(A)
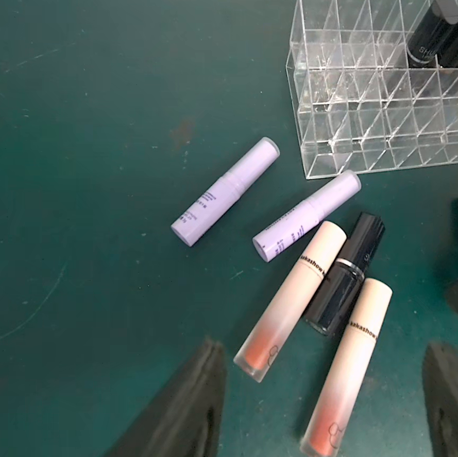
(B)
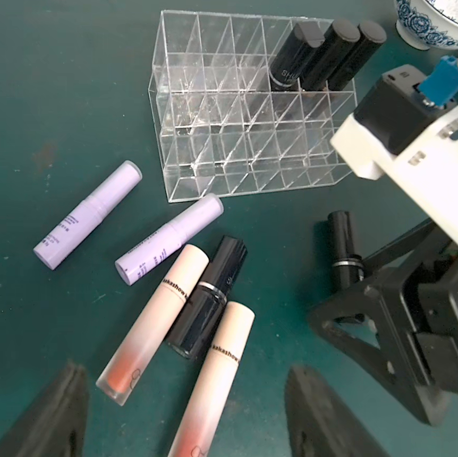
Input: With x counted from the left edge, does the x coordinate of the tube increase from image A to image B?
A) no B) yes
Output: A
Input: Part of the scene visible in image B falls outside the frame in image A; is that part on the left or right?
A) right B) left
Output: A
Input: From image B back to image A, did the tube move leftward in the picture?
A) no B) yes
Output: A
